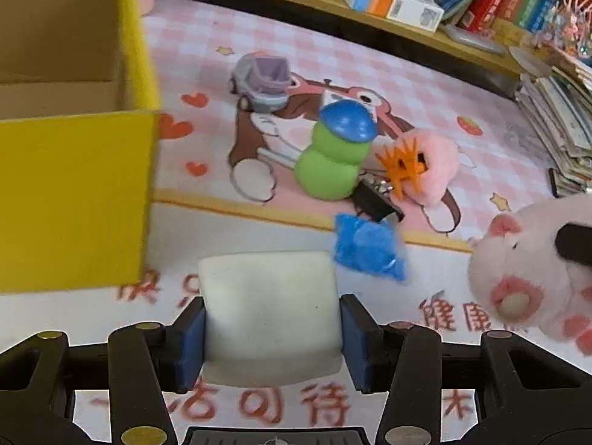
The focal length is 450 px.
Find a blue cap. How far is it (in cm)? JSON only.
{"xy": [349, 121], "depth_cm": 29.7}
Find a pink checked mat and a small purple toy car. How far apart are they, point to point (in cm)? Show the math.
Pink checked mat: at (336, 46), depth ≈ 56.3 cm
Small purple toy car: at (263, 76), depth ≈ 39.2 cm
Offset in the image plane ≈ 12.5 cm
Depth offset = 56.3 - 39.2 = 17.1 cm
Straight-line distance = sqrt(offset in the image plane^2 + depth offset^2) = sqrt(12.5^2 + 17.1^2) = 21.2 cm
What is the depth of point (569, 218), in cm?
20.1
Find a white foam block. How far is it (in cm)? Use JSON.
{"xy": [266, 311], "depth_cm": 12.9}
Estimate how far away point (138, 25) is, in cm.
21.3
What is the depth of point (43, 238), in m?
0.189
